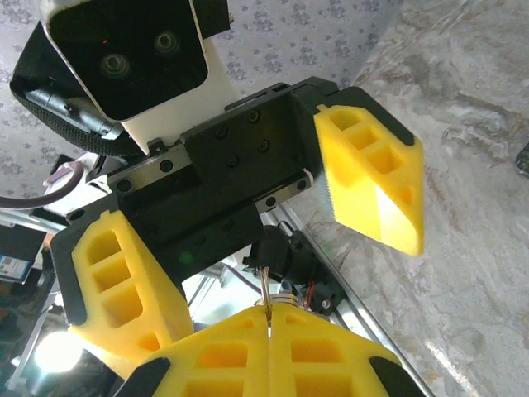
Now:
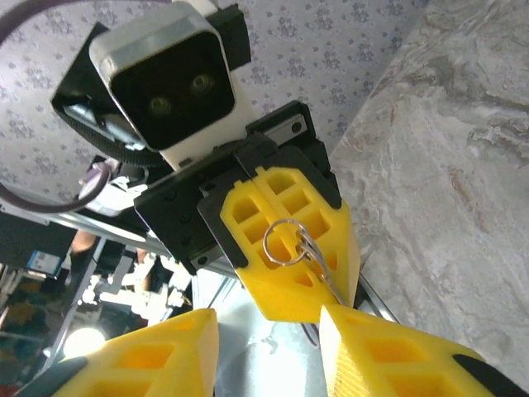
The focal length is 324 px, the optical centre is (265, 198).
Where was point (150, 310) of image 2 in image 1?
hidden
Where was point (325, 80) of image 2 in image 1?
[302, 76]
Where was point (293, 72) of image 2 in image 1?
[270, 68]
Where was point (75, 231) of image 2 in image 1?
[44, 232]
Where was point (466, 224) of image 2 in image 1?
[441, 223]
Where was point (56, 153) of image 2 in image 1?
[20, 152]
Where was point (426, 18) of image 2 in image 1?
[402, 15]
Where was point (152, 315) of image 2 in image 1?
hidden
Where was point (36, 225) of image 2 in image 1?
[1, 227]
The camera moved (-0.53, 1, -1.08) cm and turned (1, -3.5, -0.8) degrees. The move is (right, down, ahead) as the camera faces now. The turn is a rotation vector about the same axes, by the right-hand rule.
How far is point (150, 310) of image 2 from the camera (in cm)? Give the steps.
Match in image 1: hidden, so can't triangulate
Estimated depth ~ 136.0 cm
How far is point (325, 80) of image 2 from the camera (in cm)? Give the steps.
Match in image 1: (302, 76)
Lens distortion: small
With the camera's turn undone = (302, 76) rotated by (-1, 3.5, 0.8) degrees = (324, 82)
Shift in y = 82 - 80 = 2 px, too small to triangulate
Estimated depth ~ 77.2 cm
